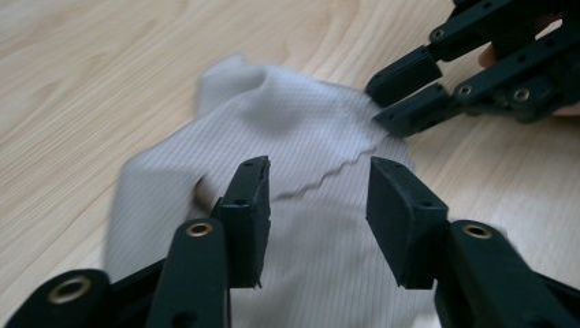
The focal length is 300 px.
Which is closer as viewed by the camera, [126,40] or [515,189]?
[515,189]

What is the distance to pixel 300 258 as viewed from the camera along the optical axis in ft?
0.490

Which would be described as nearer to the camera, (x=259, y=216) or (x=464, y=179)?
(x=259, y=216)

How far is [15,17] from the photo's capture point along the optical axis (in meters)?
0.236

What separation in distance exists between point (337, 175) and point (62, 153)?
0.166m

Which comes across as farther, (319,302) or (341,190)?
(341,190)

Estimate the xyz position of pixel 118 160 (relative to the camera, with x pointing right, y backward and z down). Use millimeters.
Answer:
(-103, -176, -2)

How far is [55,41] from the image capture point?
22.4cm

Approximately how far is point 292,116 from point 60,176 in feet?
0.460

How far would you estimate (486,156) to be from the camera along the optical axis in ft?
0.574

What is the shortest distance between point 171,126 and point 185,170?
4.2 cm

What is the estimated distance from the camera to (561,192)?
164mm

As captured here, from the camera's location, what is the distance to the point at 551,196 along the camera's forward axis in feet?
0.536

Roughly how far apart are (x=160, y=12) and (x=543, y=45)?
24.9 cm

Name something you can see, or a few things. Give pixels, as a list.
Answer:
- cloth [274, 171]

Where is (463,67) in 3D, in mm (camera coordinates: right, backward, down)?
(121, -207, -68)

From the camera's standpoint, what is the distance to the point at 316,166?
0.564 ft

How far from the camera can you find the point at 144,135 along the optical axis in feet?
0.604
